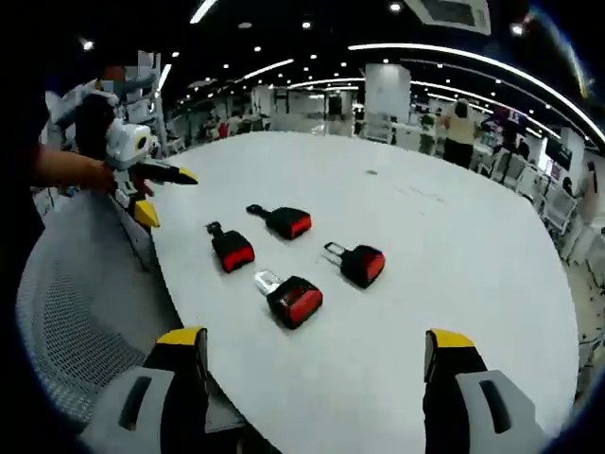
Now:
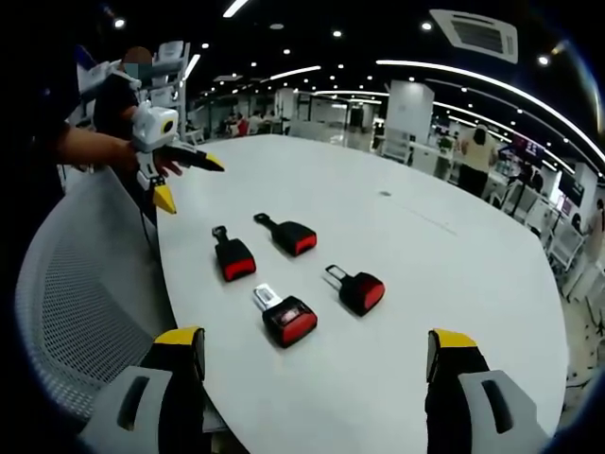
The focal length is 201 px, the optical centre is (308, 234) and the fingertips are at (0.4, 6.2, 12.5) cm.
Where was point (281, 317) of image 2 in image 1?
[286, 298]
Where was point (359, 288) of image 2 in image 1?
[360, 261]
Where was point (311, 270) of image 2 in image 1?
[310, 250]
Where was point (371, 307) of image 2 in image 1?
[373, 279]
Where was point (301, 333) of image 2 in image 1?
[308, 311]
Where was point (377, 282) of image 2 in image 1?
[376, 253]
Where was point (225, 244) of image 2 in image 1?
[221, 238]
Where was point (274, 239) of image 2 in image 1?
[269, 226]
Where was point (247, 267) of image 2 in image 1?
[245, 256]
